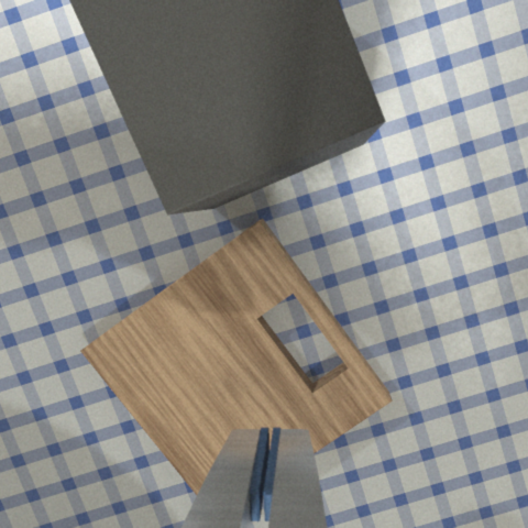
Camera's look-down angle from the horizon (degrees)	80
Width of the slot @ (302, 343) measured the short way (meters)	0.014
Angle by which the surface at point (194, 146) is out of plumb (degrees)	90
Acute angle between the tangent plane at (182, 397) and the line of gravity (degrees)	90
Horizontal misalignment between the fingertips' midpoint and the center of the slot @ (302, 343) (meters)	0.009
